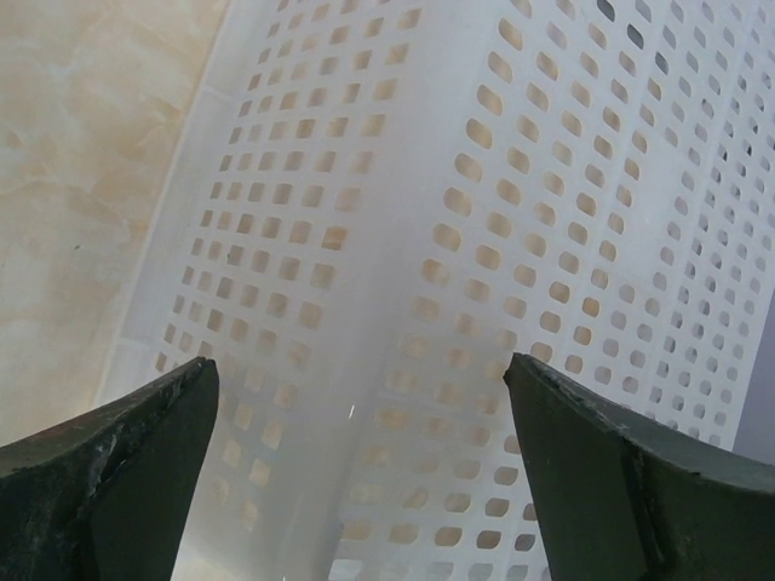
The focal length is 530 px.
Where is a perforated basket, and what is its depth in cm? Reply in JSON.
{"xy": [484, 178], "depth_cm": 13.7}
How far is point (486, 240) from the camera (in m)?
0.139
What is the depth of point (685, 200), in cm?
18.2
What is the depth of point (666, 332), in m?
0.184
